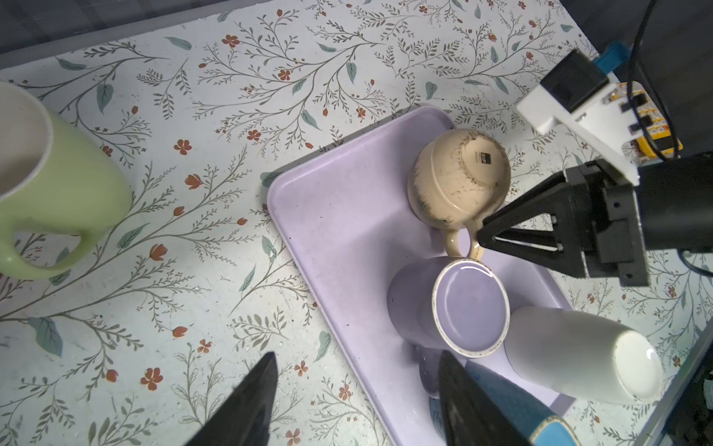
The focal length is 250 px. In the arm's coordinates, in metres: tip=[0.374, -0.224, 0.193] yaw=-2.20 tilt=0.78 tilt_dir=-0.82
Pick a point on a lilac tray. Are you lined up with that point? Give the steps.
Lilac tray: pixel (350, 228)
Going straight down, the gripper lands at: (322, 328)
Error right in the image: about 0.027 m
Error up in the image: about 0.100 m
Image right, in the arm's axes = (cos(yaw), sin(yaw)) = (cos(-2.20), sin(-2.20)) = (-0.589, -0.808)
Image up, in the arm's axes = (-sin(yaw), cos(yaw)) = (0.808, -0.589)
Move = error right * image right + error up * image up = 0.027 * (-0.589, -0.808) + 0.100 * (0.808, -0.589) = (0.065, -0.081) m
New position = tip + move = (0.374, -0.224) + (0.065, -0.081) = (0.439, -0.305) m
Length of the move = sqrt(0.065^2 + (-0.081)^2) = 0.104 m
Lined up (within 0.02 m)? 0.104 >= 0.02, so no
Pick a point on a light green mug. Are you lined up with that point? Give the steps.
Light green mug: pixel (65, 192)
Going straight down, the gripper lands at: (322, 328)
Error right in the image: about -0.186 m
Error up in the image: about 0.091 m
Image right, in the arm's axes = (cos(yaw), sin(yaw)) = (cos(-2.20), sin(-2.20)) = (-0.589, -0.808)
Image up, in the arm's axes = (-sin(yaw), cos(yaw)) = (0.808, -0.589)
Move = error right * image right + error up * image up = -0.186 * (-0.589, -0.808) + 0.091 * (0.808, -0.589) = (0.183, 0.097) m
New position = tip + move = (0.374, -0.224) + (0.183, 0.097) = (0.557, -0.127) m
Length of the move = sqrt(0.183^2 + 0.097^2) = 0.207 m
Lined up (within 0.02 m)? 0.207 >= 0.02, so no
